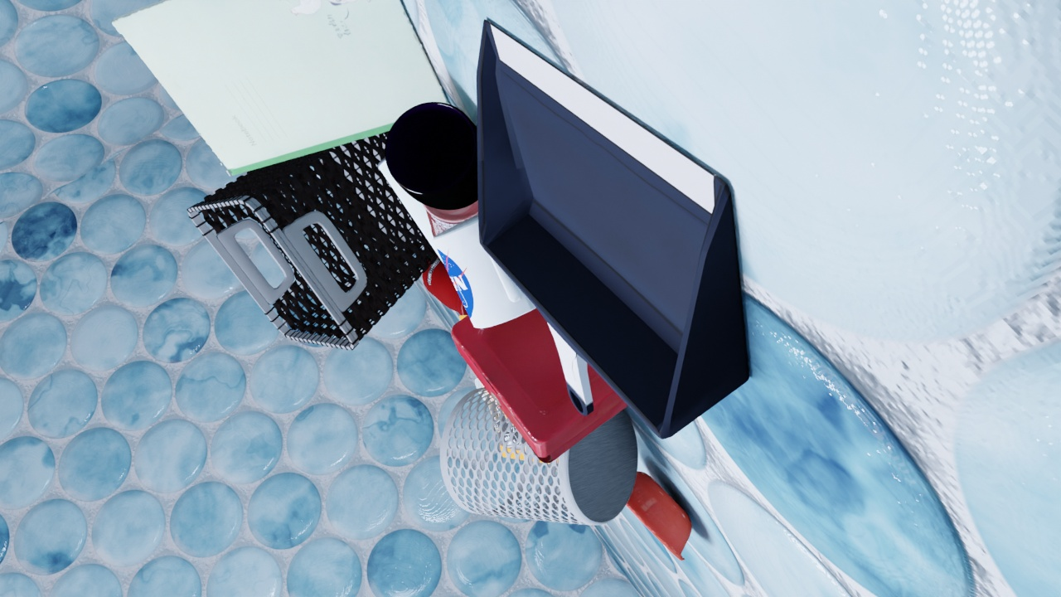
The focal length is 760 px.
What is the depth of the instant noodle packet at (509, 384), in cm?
101.6
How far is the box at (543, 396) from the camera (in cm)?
75.3
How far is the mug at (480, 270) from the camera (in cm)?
67.7
